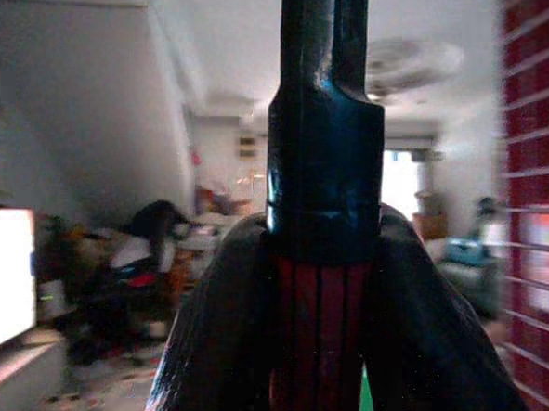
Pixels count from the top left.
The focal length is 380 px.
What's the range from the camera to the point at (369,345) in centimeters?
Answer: 6.9
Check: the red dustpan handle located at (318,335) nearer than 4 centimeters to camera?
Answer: No.
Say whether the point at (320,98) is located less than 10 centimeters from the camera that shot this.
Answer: Yes.
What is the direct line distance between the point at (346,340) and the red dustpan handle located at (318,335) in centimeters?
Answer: 0.6
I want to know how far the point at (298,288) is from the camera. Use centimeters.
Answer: 6.9
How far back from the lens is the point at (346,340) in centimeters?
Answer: 7.2
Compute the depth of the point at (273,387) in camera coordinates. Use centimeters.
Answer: 7.8
